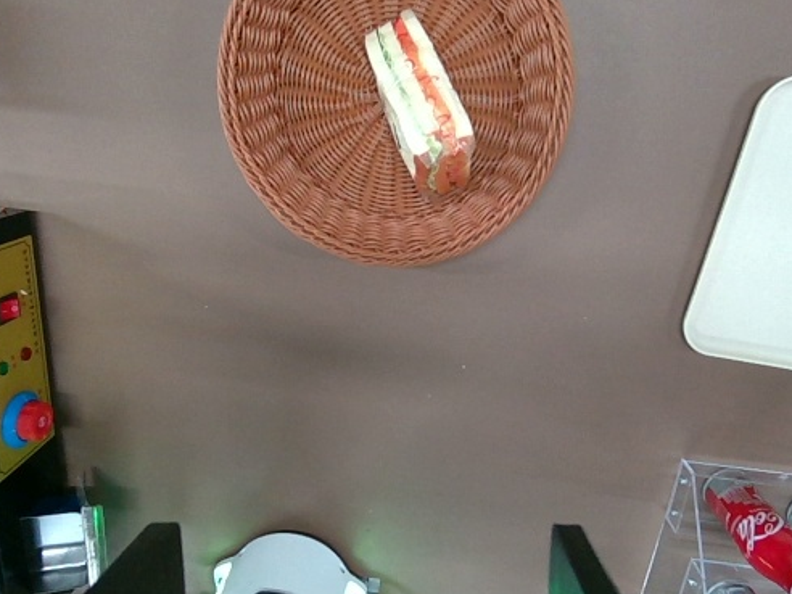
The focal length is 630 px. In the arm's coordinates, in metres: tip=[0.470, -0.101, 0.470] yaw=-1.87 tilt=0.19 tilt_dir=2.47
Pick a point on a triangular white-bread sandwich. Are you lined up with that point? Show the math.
Triangular white-bread sandwich: at (430, 123)
Spot straight below the gripper: (434, 232)
Gap right in the picture ≈ 0.000 m
Gap up in the picture ≈ 0.097 m
Picture right, in the arm's axes = (cos(yaw), sin(yaw)) = (cos(-1.87), sin(-1.87)) = (-0.295, -0.956)
Picture up, in the arm's axes = (-sin(yaw), cos(yaw)) = (0.956, -0.295)
Move = gap right * picture right + gap up * picture up = 0.000 * (-0.295, -0.956) + 0.097 * (0.956, -0.295) = (0.093, -0.029) m
Goal = tip + move = (0.470, -0.101) + (0.093, -0.029) = (0.563, -0.130) m
Length of the move = sqrt(0.093^2 + (-0.029)^2) = 0.097 m
Lined up (within 0.02 m)? 0.097 >= 0.02, so no
